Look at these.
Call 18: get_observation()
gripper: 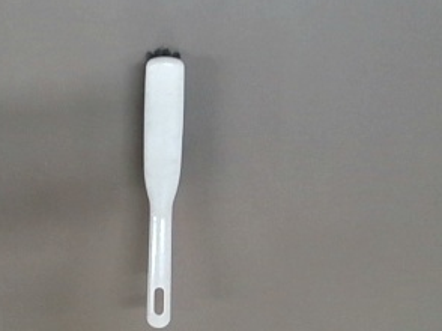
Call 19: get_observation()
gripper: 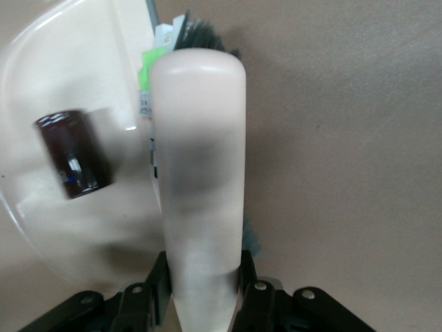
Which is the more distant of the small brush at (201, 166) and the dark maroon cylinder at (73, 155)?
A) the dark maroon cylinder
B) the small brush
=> A)
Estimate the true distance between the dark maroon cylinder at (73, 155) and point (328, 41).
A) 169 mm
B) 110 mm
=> A)
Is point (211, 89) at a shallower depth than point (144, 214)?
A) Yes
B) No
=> A)
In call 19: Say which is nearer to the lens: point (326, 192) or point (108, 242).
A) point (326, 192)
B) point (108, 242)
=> A)
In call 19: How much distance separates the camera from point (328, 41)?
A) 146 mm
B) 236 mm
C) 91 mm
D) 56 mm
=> A)
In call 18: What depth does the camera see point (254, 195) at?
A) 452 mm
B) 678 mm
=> B)
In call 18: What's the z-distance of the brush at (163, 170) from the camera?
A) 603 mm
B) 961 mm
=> A)
